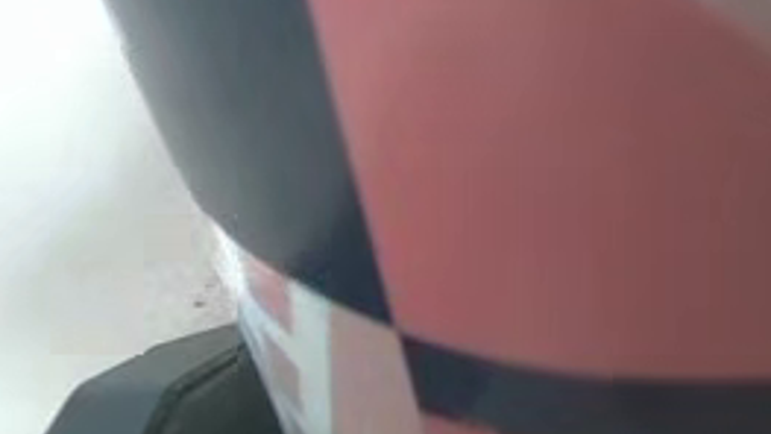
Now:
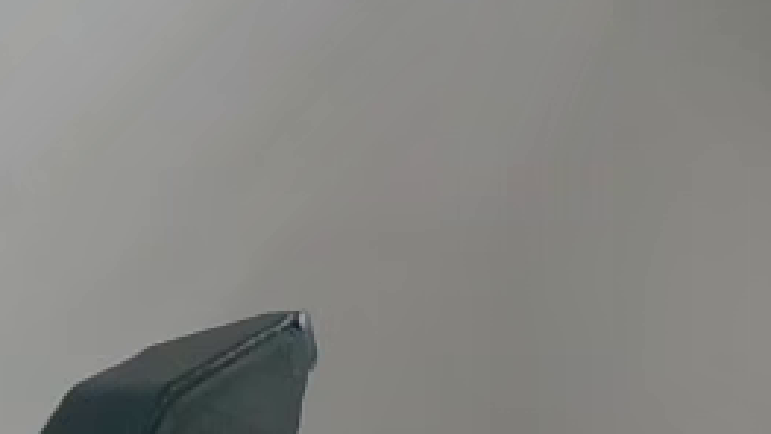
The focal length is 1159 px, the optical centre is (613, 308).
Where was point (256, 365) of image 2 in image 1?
on the gripper
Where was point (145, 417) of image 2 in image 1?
on the gripper
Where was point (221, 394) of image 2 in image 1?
on the gripper
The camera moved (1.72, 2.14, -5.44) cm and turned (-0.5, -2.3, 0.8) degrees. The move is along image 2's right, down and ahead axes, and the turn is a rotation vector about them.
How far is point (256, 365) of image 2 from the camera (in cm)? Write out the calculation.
Match in image 1: it moves with the camera, so can't triangulate
Depth ~ 8.9 cm
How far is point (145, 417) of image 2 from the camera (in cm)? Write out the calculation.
Match in image 1: it moves with the camera, so can't triangulate
Depth ~ 7.1 cm
